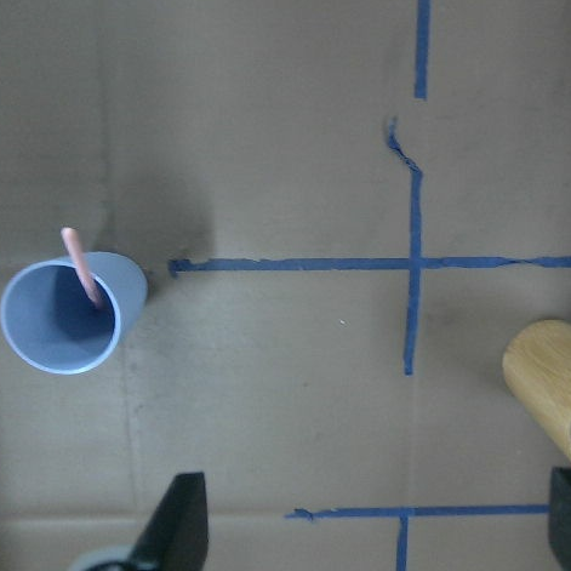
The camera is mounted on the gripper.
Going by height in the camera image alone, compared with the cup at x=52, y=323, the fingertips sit lower.
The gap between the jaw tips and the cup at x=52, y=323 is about 33.9 centimetres.
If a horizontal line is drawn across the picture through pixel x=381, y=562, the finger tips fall above it.
